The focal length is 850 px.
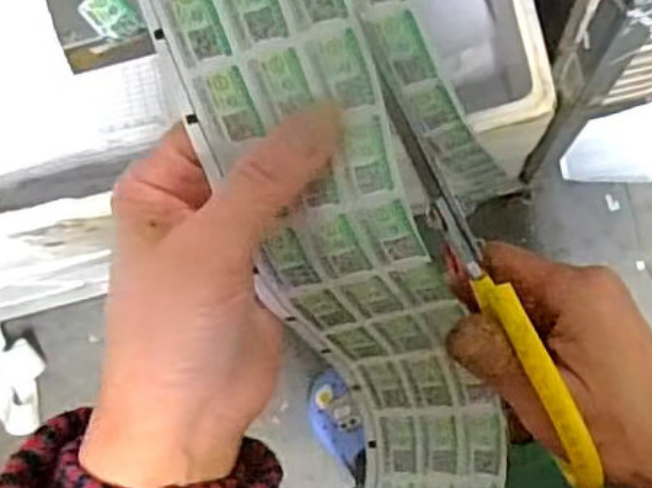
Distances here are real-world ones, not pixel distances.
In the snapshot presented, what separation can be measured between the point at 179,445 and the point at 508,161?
87.7 cm

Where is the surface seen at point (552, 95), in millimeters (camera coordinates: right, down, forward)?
(206, -136, 766)

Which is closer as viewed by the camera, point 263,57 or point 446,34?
point 263,57

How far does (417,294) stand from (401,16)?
0.097m

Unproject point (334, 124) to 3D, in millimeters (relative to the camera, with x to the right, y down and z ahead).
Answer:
(3, -40, 288)

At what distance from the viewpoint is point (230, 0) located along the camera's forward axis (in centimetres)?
28.4

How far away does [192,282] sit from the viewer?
276mm

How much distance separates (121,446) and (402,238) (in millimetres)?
116

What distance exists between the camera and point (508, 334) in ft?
0.938

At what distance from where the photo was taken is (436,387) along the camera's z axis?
1.149ft

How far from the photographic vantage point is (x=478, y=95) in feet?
3.120

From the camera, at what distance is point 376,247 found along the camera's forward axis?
296mm

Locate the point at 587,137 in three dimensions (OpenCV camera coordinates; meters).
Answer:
(0.408, -0.168, 1.303)

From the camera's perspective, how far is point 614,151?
130.5cm

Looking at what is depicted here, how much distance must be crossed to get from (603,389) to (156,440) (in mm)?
157

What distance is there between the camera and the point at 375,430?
37.0 centimetres

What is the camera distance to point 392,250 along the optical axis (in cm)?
29.6

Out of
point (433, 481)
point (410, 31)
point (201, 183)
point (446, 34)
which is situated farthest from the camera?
point (446, 34)

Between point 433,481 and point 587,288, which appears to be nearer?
point 587,288

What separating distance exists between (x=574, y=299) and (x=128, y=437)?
16.3 centimetres

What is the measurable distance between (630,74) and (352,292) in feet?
2.814

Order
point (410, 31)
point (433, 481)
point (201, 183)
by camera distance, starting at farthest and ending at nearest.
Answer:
point (433, 481), point (201, 183), point (410, 31)

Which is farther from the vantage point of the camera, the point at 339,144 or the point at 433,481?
the point at 433,481
